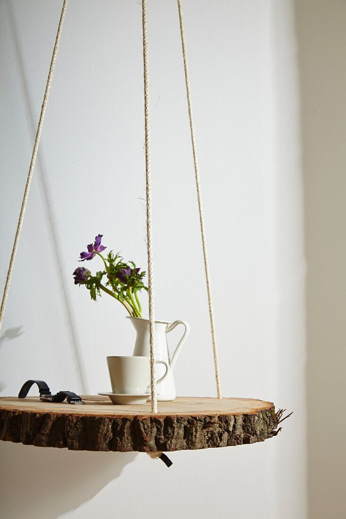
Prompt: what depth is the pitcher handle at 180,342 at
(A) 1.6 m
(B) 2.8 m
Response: (A)

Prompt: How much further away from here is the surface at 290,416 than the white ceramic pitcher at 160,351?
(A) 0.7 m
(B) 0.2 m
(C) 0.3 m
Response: (C)

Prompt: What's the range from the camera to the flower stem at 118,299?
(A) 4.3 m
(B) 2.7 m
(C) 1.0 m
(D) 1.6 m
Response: (D)

